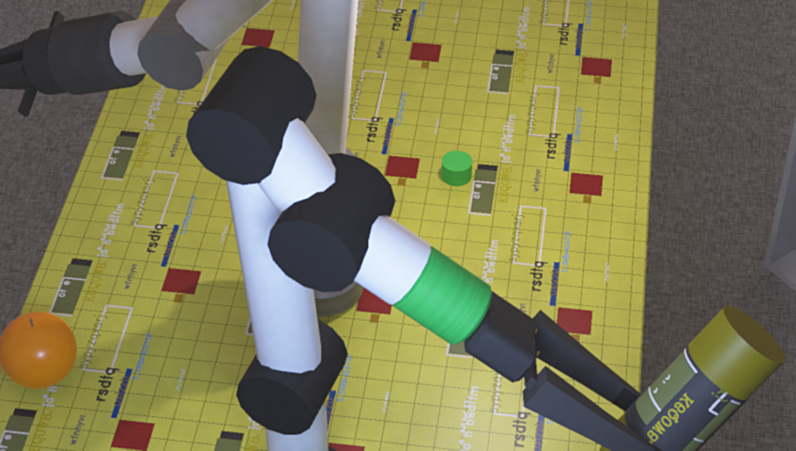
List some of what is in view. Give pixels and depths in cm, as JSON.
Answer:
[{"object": "cylinder", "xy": [456, 168], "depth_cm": 184.0}]

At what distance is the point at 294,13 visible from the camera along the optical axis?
2.070m

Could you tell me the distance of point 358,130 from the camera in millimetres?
1918

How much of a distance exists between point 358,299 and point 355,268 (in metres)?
0.523

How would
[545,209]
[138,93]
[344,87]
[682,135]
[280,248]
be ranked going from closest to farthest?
[280,248] → [344,87] → [545,209] → [138,93] → [682,135]

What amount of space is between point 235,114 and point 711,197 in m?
1.897

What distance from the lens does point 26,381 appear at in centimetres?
161.6

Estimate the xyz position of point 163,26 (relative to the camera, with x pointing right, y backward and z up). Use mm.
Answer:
(-210, -1521, 178)

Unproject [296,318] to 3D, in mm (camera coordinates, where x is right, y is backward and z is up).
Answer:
(-81, -1353, -74)

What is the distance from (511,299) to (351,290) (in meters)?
0.165

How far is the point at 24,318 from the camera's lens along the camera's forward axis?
162.6 centimetres

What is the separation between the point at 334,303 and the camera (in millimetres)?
1702

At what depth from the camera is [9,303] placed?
9.154 ft

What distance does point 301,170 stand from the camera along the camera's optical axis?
3.982ft

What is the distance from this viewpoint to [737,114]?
3.123m

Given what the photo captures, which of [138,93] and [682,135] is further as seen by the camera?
[682,135]

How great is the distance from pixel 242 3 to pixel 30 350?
397 mm

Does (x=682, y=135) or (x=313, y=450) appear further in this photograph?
(x=682, y=135)
